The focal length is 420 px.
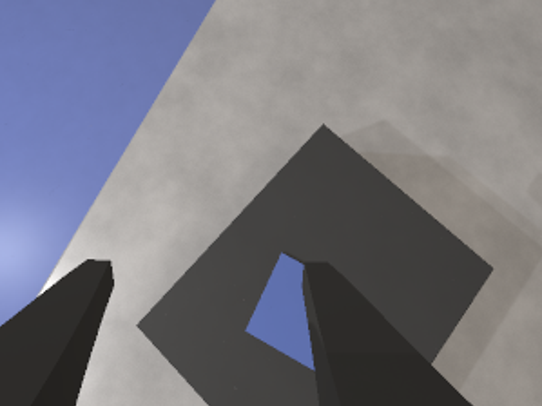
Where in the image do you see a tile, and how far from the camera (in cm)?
[283,312], 30.8 cm

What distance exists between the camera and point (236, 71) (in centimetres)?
41.3

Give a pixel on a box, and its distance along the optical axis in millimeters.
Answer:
[300,227], 322 millimeters

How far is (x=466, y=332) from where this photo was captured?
1.320 feet

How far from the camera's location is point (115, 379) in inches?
14.09

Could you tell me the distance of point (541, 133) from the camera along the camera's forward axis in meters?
0.446

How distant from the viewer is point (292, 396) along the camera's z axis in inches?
11.97

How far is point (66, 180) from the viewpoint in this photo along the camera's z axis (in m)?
1.251

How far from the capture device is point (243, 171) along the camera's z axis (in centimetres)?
39.8

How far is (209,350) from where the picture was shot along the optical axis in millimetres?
301
